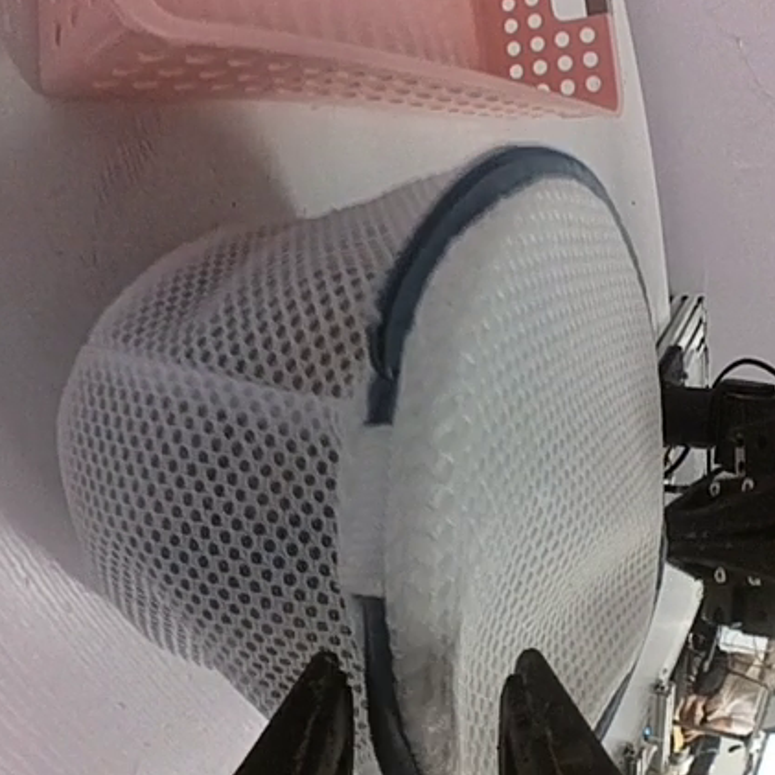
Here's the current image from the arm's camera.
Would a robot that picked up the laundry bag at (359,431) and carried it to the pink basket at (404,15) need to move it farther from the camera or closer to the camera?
farther
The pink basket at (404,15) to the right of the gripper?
no
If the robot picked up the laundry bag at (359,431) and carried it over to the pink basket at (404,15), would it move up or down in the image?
up
